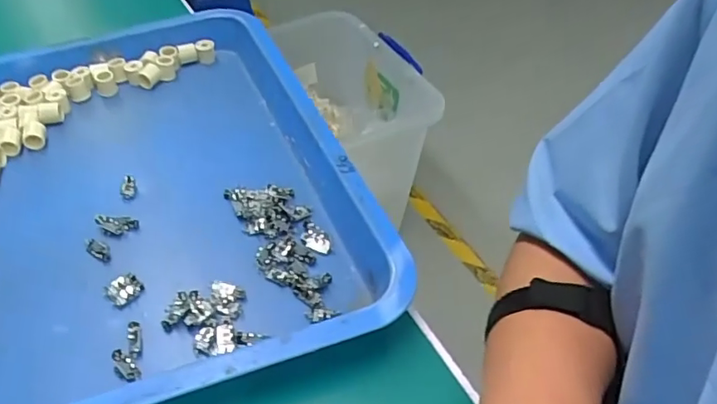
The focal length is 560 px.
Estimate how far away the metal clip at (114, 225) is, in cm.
44.1
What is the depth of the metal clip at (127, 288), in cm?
40.5
